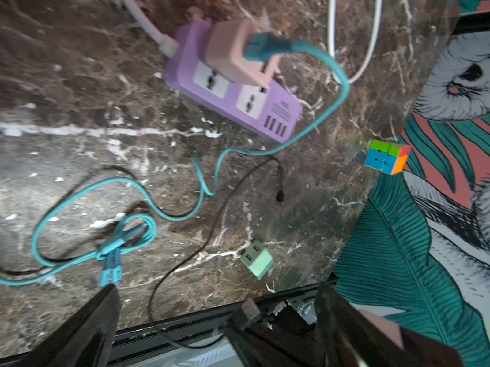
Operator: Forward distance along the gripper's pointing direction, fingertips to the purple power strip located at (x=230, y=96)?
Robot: 13.8 centimetres along the approach axis.
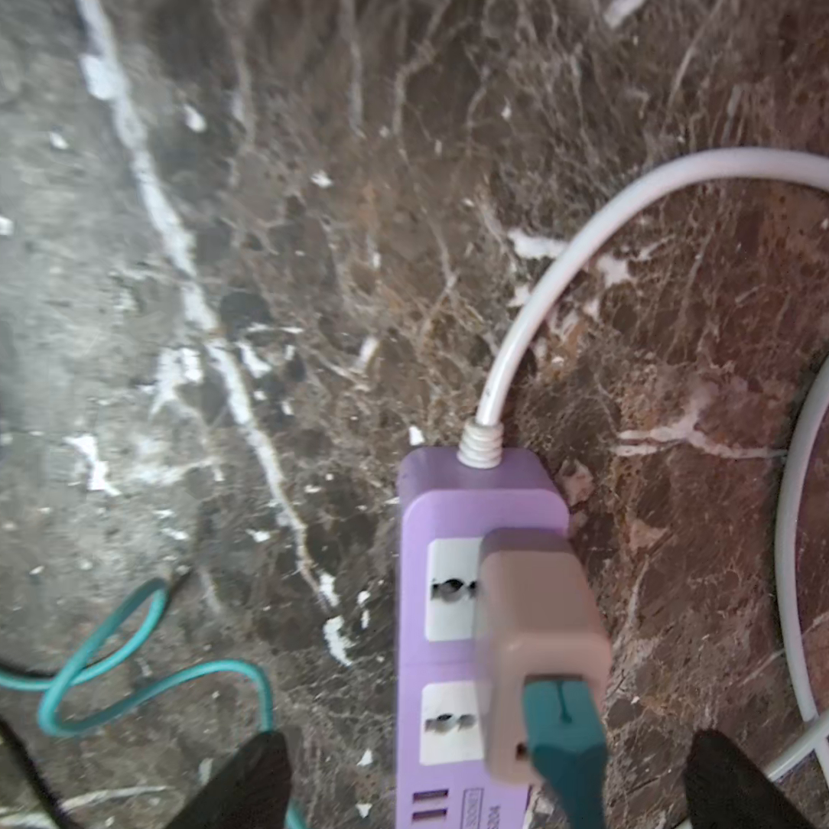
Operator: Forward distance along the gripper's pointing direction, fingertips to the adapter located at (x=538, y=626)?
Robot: 2.2 centimetres along the approach axis.
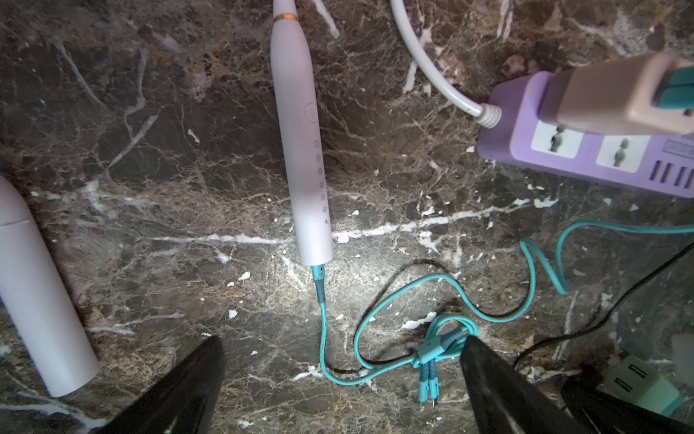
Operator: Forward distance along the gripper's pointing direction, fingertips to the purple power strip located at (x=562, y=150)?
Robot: 9.1 centimetres along the approach axis.
